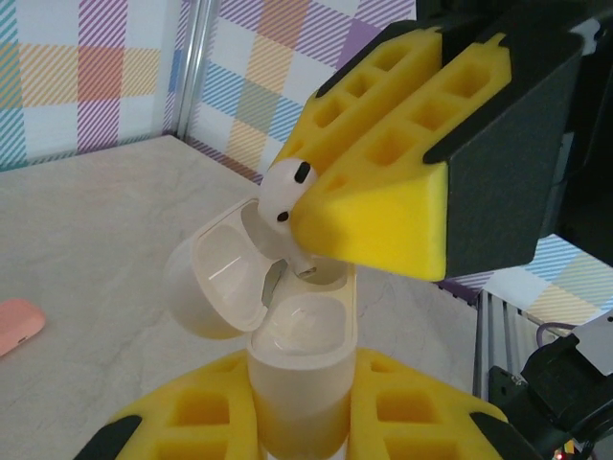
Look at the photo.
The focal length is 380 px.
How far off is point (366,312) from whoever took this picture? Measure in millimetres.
Looks like 551 millimetres.
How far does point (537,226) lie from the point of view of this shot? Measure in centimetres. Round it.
Around 10 centimetres.
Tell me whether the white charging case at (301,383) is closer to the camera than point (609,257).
Yes.
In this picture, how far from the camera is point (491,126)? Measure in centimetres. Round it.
The depth is 7 centimetres.
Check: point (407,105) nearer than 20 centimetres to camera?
Yes.
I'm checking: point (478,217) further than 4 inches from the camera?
No.
